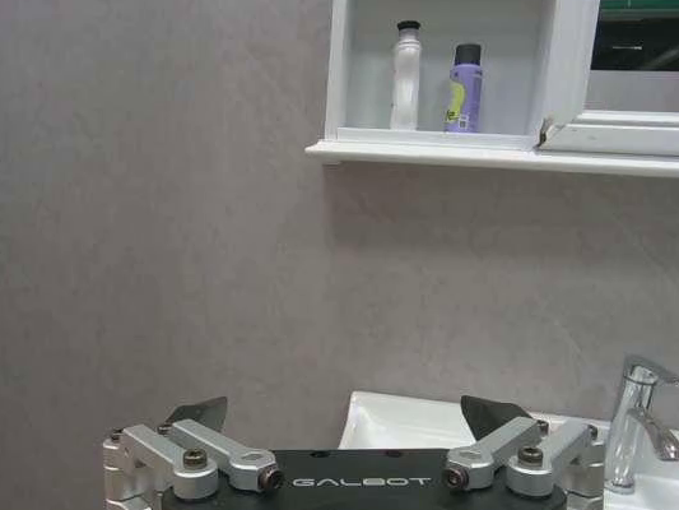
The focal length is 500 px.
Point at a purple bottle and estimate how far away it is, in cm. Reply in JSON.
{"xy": [465, 73], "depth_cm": 66.6}
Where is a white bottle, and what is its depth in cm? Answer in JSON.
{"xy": [409, 49], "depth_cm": 67.0}
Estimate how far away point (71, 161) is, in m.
0.85
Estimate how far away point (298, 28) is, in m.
0.76
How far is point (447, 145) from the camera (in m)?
0.65
